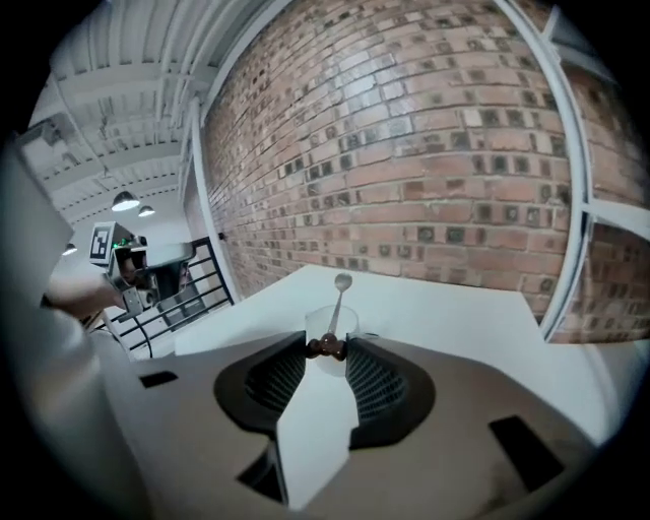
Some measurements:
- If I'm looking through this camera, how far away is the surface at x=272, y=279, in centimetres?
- It's roughly 111.5 cm from the lens.
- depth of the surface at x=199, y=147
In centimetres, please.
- Looks like 114.9 cm.
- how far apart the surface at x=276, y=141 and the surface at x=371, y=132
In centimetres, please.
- It's about 50.5 cm.
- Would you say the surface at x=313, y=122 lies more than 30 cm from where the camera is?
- yes
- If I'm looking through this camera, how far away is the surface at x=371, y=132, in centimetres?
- Maybe 39.1 cm.
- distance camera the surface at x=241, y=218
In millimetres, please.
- The surface at x=241, y=218 sits about 1158 mm away.
